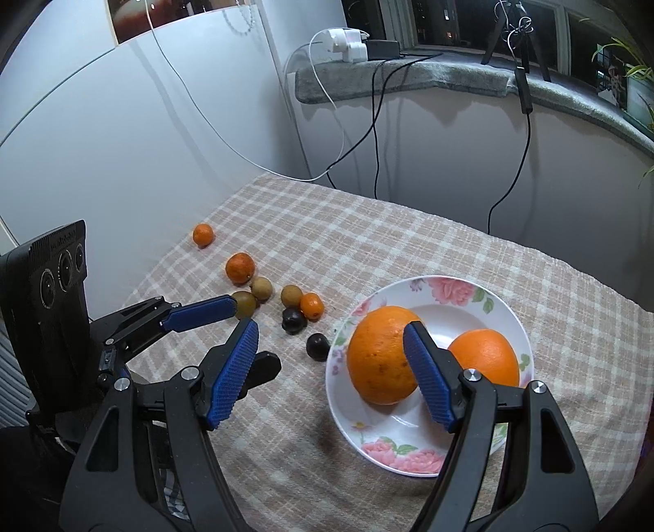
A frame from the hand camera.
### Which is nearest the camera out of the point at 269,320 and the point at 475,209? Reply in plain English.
In the depth comparison of the point at 269,320 and the point at 475,209, the closer one is the point at 269,320.

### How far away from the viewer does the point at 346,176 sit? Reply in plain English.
From the look of it, the point at 346,176 is 59.2 centimeters from the camera.

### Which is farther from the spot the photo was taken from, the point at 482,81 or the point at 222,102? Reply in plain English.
Given the point at 482,81 and the point at 222,102, the farther one from the lens is the point at 222,102.

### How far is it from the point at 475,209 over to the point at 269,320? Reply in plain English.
The 3D distance between the point at 475,209 and the point at 269,320 comes to 41.8 centimeters.

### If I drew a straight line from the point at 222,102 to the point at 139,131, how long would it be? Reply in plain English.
The 3D distance between the point at 222,102 and the point at 139,131 comes to 17.7 centimeters.

